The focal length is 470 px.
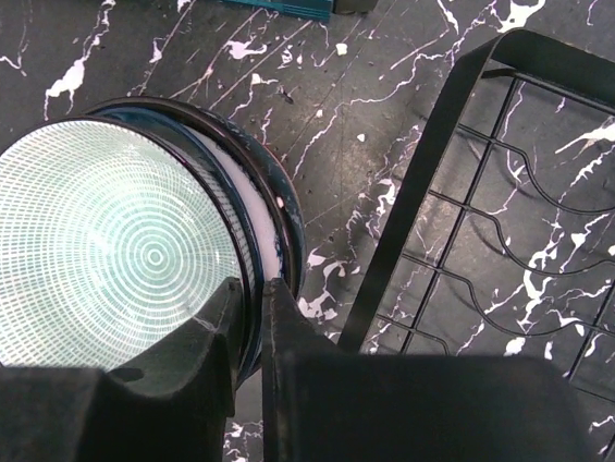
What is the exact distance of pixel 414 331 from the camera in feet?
0.828

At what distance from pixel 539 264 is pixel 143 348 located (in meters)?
0.219

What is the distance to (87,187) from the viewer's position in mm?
178

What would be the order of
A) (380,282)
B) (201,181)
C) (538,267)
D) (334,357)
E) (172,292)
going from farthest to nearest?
(538,267)
(380,282)
(172,292)
(201,181)
(334,357)

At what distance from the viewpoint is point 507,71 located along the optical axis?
25.3 centimetres

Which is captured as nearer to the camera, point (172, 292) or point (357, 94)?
point (172, 292)

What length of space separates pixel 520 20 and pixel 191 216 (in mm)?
203

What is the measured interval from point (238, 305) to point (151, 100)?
0.086 metres

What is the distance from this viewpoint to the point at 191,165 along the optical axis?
14.0cm

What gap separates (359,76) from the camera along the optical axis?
26.0 centimetres

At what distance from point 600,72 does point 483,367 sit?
21.5 centimetres

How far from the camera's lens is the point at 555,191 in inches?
10.60

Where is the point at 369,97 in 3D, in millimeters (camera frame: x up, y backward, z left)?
(73, -261, -33)

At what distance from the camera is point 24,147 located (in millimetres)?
148

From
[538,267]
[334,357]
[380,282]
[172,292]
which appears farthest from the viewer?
[538,267]

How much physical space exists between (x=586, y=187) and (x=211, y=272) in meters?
0.213

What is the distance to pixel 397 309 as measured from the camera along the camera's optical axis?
282 mm

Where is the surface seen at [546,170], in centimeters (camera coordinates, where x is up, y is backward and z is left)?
(3.3, -26.7, -13.1)

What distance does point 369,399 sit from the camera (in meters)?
0.032

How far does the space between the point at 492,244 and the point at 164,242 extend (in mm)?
184

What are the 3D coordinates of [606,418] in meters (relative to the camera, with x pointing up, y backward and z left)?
(-0.112, -0.292, -0.178)

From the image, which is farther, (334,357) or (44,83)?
(44,83)

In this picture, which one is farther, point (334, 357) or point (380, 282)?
point (380, 282)
